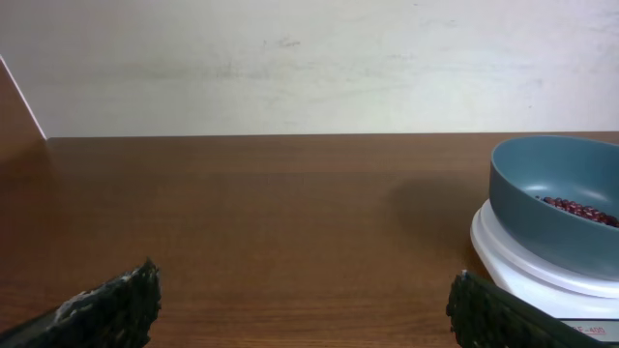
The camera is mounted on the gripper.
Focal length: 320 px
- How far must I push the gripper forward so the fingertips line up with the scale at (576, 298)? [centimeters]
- 11.6 centimeters
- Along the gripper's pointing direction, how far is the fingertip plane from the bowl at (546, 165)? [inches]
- 9.6 inches
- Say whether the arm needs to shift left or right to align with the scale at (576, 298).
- right
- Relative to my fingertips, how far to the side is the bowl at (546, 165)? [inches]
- right 10.3 inches
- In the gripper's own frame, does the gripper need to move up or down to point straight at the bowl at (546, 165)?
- down
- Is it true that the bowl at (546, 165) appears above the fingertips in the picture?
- yes
